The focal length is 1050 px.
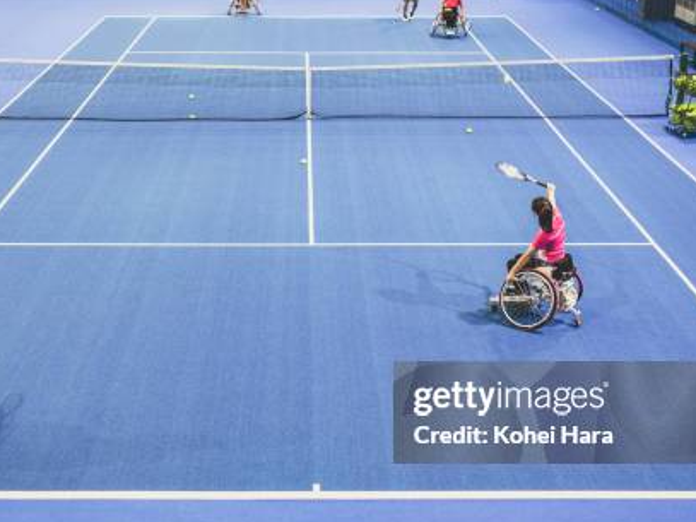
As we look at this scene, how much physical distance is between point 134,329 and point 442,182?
21.9 feet

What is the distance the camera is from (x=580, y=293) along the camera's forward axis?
1184 cm

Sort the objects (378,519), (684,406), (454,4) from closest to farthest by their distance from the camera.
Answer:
(378,519), (684,406), (454,4)

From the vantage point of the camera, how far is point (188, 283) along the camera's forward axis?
1287cm

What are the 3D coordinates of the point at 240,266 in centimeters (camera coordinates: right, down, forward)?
(-138, 7, 1338)

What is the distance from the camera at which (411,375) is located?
1067 cm

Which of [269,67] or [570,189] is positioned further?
[269,67]

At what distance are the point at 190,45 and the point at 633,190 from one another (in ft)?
45.6

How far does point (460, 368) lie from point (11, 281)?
5.76 metres

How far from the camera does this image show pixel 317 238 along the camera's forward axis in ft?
46.9

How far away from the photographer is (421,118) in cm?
2031

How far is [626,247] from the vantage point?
14.2m

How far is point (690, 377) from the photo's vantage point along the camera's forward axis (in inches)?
424

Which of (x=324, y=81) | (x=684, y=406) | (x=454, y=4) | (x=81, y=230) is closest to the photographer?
(x=684, y=406)

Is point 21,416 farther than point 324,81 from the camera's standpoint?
No

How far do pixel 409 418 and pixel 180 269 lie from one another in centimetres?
447

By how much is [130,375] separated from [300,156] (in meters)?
7.98

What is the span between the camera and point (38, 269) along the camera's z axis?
13193 millimetres

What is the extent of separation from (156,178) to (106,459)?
26.8ft

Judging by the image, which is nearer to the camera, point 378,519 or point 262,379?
point 378,519

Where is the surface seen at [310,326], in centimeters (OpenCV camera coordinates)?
(-42, 73, 1176)

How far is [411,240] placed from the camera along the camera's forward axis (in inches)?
563

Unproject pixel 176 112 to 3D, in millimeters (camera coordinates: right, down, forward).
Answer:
(-3366, -2927, 20563)
